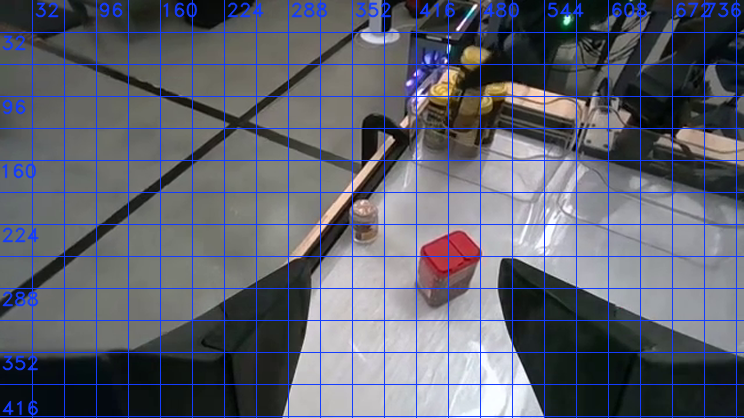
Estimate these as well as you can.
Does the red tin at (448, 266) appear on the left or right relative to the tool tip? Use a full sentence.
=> Horizontally, the red tin at (448, 266) is offset from the gripper to the right.
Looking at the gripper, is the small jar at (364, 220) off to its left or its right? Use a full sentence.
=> For alignment with the small jar at (364, 220), the direction of travel is left.
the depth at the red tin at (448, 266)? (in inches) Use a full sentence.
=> The estimated depth of the red tin at (448, 266) from the camera is 17 inches.
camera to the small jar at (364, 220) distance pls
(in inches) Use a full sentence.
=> The z-distance from the camera to the small jar at (364, 220) is 21 inches.
